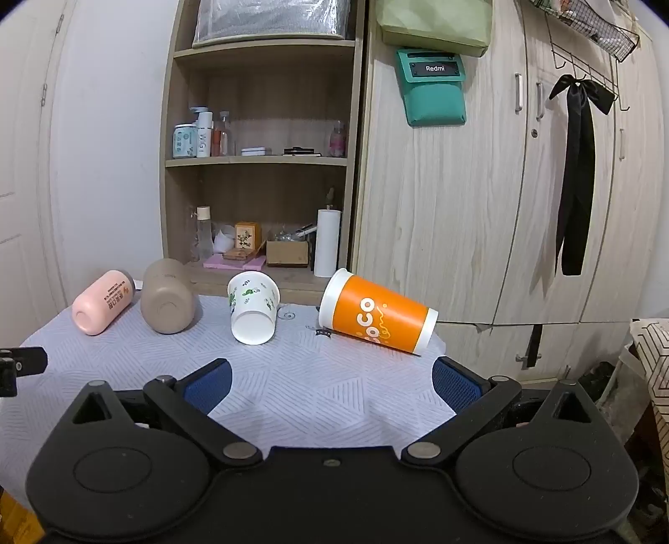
### How much farther than the surface at (460, 133) is the surface at (281, 118) from the camera, in centimeters? Tell me briefly.
Roughly 29.2 cm farther from the camera.

### The surface at (322, 380) is it farther from camera than the surface at (374, 184)? (yes/no)
no

### Could you work out the distance between the surface at (322, 380) and the surface at (366, 410), in centimeters? Tell me briefly.
Around 6.1 cm, point to point.

### If I'm looking through this camera, how far away is the surface at (366, 410), in centimeters? Tell me briefly.
Close to 28.2 cm.

### Can you tell me whether the surface at (389, 81) or the surface at (150, 193) is closer to the camera? Tell me briefly.
Closer: the surface at (389, 81)

### Please give distance of the surface at (460, 133) from the surface at (150, 193). Give it in centimeters. Tell me briefly.
Just about 108.7 cm.

